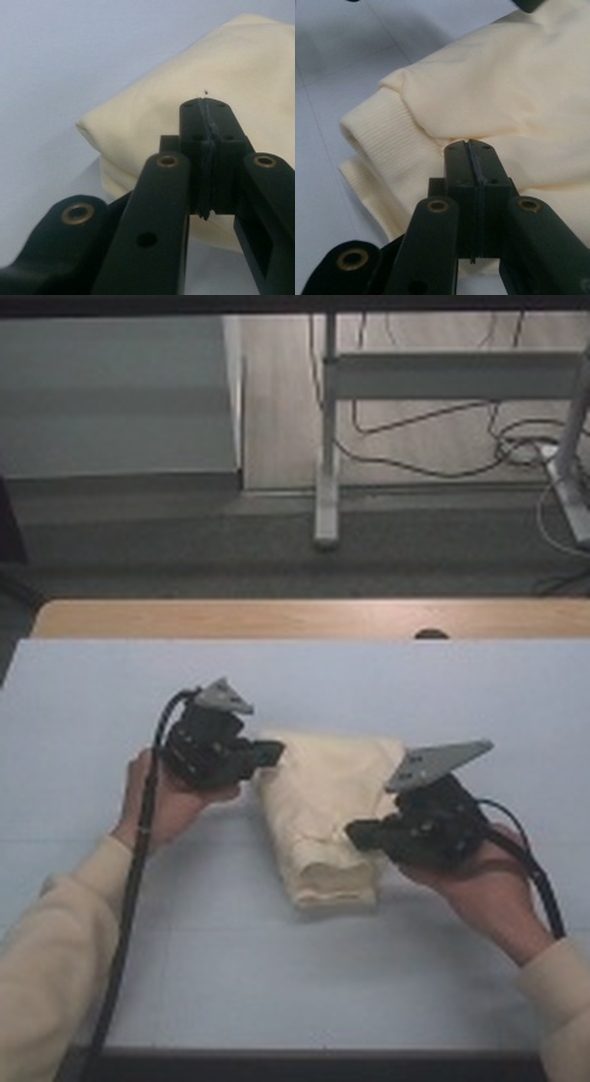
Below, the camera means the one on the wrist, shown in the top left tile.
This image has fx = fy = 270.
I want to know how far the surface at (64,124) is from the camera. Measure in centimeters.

17.9 cm from the camera.

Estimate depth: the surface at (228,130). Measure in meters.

About 0.089 m.

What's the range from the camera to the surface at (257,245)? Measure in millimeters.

About 72 mm.

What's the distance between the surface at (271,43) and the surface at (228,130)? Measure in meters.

I'd say 0.102 m.

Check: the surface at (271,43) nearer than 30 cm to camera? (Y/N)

Y

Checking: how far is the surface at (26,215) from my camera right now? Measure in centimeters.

The depth is 15.4 cm.

